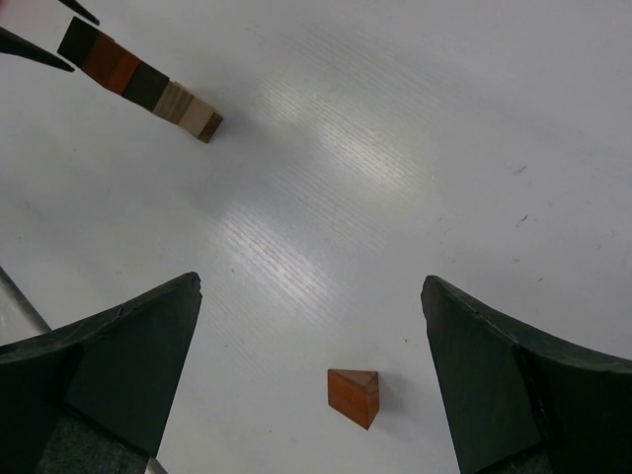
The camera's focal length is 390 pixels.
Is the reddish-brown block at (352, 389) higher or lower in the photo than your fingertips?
lower
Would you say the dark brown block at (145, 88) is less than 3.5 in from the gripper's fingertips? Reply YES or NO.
NO
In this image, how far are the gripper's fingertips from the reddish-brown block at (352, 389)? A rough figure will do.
6 in
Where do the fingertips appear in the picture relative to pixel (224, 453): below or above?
above
